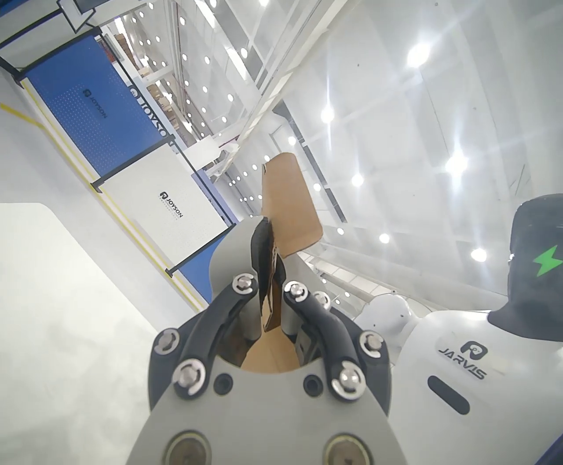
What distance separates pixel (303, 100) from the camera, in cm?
469.4 cm
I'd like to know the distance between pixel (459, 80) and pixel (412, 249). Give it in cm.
347.2 cm
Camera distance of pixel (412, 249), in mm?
4905 mm
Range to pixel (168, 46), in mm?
5611 mm
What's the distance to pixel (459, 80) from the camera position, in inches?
100.4 in
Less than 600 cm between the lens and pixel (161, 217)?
yep
